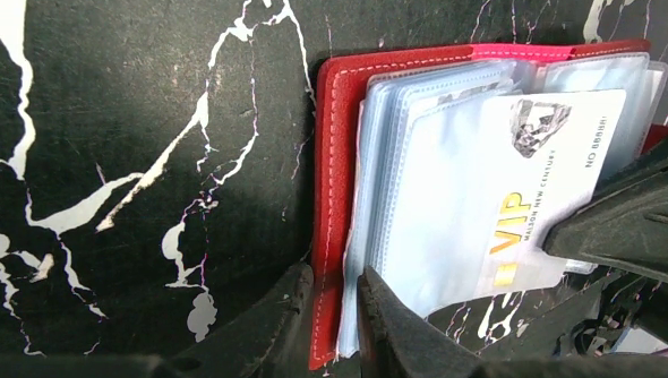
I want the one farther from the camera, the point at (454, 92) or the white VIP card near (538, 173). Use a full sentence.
Of the point at (454, 92) and the white VIP card near (538, 173), the one sitting further away is the white VIP card near (538, 173).
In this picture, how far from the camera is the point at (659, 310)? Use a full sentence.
The distance between the lens and the point at (659, 310) is 0.426 m.
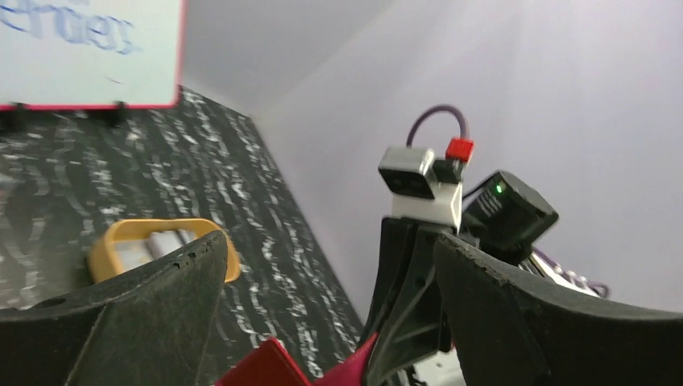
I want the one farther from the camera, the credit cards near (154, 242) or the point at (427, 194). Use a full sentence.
Of the credit cards near (154, 242) and the point at (427, 194), the one sitting further away is the credit cards near (154, 242).
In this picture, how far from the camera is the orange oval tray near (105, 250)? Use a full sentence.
The distance between the lens and the orange oval tray near (105, 250) is 0.353 m.
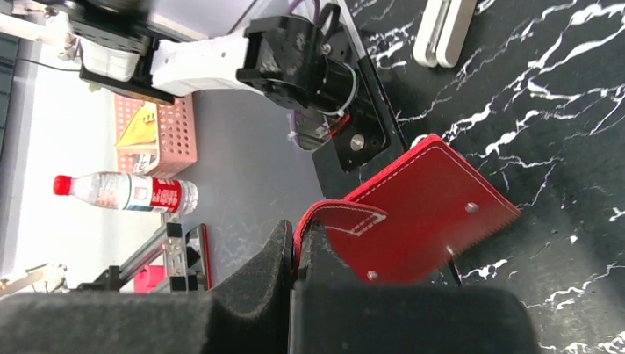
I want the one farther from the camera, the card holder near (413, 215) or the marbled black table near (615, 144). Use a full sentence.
Of the card holder near (413, 215) and the marbled black table near (615, 144), the one sitting further away is the marbled black table.
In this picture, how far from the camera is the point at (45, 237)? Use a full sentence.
The distance between the lens and the point at (45, 237) is 1.941 m.
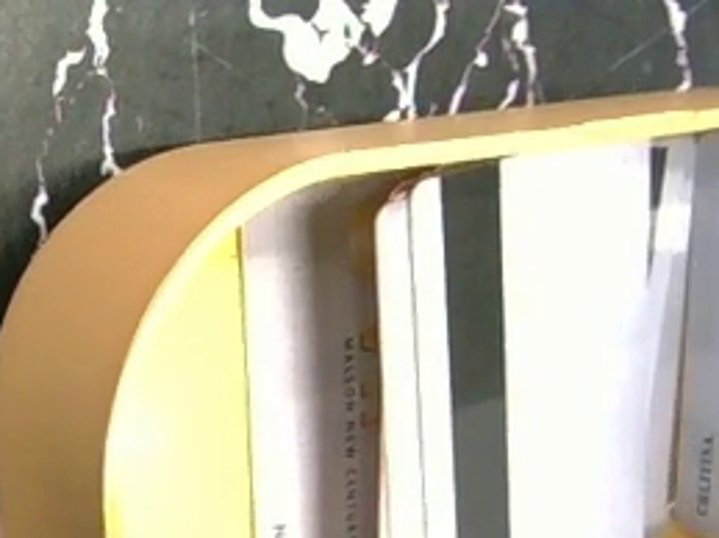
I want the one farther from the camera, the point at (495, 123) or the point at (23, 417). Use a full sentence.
Of the point at (495, 123) and the point at (23, 417), the one sitting further away is the point at (495, 123).
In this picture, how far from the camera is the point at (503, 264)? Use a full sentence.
The distance between the lens and the point at (503, 264) is 0.207 m.
